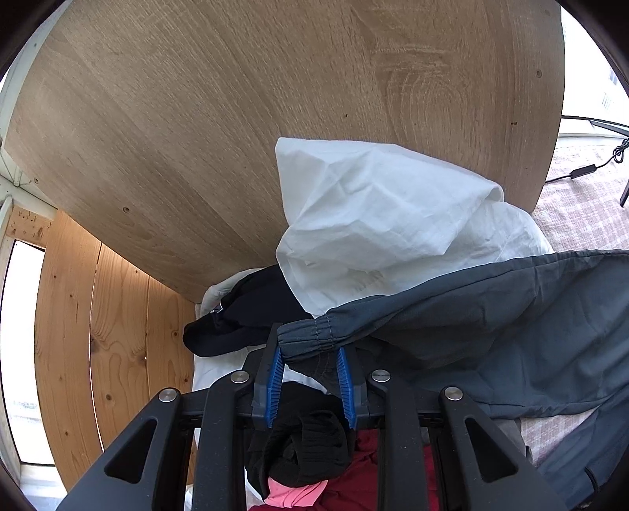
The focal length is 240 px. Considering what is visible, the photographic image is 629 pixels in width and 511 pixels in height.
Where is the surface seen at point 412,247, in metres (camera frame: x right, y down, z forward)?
(0.053, -0.010, 0.118)

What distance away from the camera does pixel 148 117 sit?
0.388 feet

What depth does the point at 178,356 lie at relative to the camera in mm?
329

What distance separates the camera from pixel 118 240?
228mm

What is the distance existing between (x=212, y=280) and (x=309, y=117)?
0.840 feet

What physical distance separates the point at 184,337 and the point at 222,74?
0.977 feet

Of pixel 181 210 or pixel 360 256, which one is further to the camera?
pixel 181 210

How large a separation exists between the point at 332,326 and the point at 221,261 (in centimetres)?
22.0

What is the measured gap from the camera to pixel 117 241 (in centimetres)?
23.0

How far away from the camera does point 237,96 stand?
121mm

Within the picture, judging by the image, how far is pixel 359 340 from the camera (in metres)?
0.101

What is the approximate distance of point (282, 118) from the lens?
0.138 m

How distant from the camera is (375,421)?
6.1 centimetres

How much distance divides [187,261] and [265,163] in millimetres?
176

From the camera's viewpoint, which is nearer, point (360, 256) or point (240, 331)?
point (360, 256)

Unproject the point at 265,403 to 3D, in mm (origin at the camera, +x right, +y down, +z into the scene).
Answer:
(-14, 43, 66)

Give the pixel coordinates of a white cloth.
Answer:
[373,220]

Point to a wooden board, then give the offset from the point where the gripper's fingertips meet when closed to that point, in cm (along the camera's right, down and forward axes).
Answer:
(236, 118), offset (-5.0, -13.5, 0.4)

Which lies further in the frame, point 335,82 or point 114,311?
point 114,311
